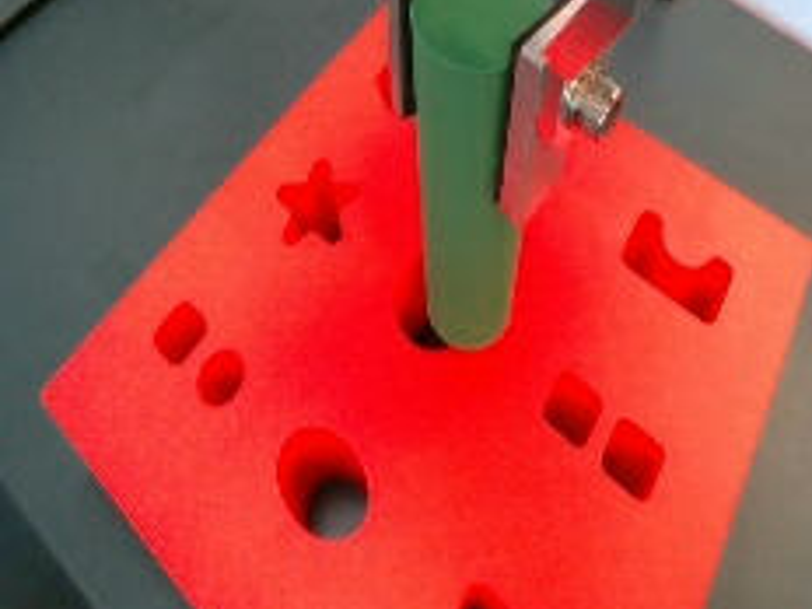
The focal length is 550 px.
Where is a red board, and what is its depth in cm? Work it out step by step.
Location: (575, 481)
Edges: (145, 277), (730, 529)
Apparent size = √((730 − 145)² + (529 − 277)²) = 637 px
Physical size ≈ 23.6 cm
Distance from the camera = focal length × physical size ÷ apparent size = 550 × 23.6 ÷ 637 = 20.4 cm
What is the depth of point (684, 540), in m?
0.18
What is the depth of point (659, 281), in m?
0.24
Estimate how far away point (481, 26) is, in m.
0.12
